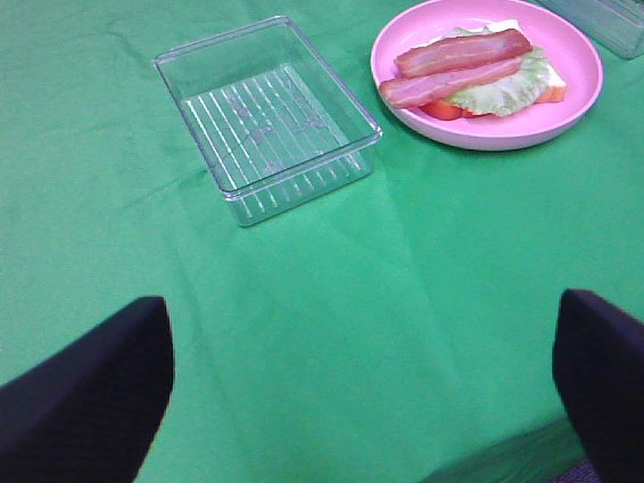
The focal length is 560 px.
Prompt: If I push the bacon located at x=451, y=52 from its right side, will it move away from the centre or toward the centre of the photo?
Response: toward the centre

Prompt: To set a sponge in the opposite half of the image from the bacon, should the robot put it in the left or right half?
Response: left

